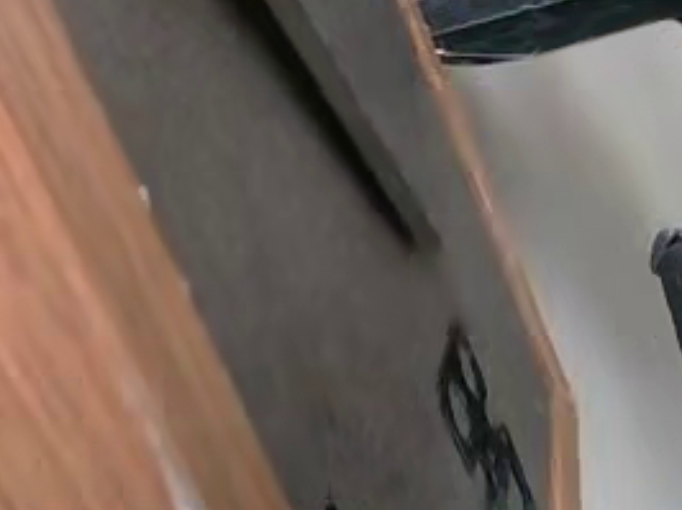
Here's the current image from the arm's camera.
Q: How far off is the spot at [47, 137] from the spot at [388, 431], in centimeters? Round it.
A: approximately 5 centimeters
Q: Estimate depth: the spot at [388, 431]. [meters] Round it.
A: approximately 0.10 meters
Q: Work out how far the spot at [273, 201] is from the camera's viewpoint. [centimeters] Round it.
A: approximately 8 centimeters
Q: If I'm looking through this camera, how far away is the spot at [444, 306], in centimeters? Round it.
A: approximately 12 centimeters
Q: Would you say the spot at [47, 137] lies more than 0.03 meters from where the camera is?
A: yes
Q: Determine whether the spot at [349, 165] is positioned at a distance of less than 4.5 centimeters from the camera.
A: no
